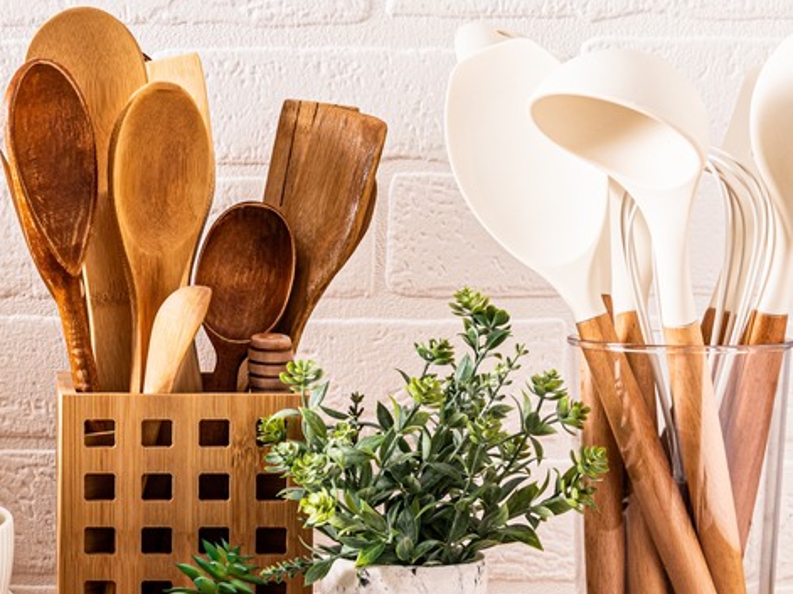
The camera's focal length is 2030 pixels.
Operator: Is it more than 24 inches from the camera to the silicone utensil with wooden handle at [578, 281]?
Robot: yes
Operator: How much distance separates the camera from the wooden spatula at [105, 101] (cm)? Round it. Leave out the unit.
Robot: 104
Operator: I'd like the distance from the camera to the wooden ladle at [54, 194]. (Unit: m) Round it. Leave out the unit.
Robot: 0.99
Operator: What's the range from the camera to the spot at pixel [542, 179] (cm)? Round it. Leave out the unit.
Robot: 100
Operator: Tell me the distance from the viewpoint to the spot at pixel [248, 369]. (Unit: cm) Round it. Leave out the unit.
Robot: 102
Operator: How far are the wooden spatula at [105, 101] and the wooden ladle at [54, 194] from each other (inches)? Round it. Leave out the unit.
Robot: 3
